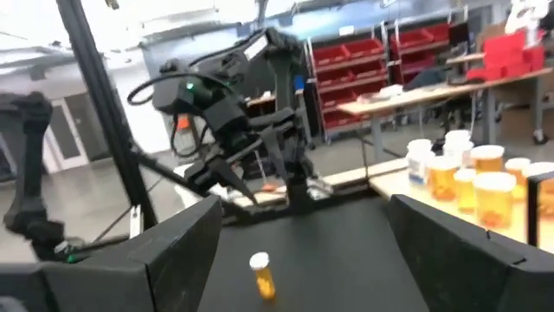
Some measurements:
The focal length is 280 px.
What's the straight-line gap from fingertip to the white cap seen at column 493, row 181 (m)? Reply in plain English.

Straight-line range from the fingertips to the white cap seen at column 493, row 181: 0.397 m.

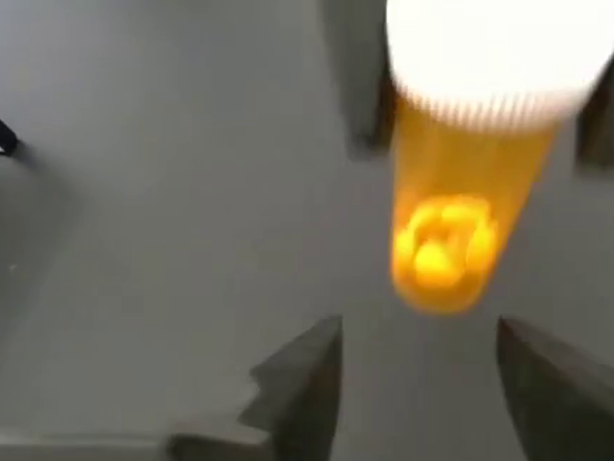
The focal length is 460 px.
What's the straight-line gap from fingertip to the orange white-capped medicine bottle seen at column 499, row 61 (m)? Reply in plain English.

Straight-line range from the fingertips to the orange white-capped medicine bottle seen at column 499, row 61: 0.072 m.

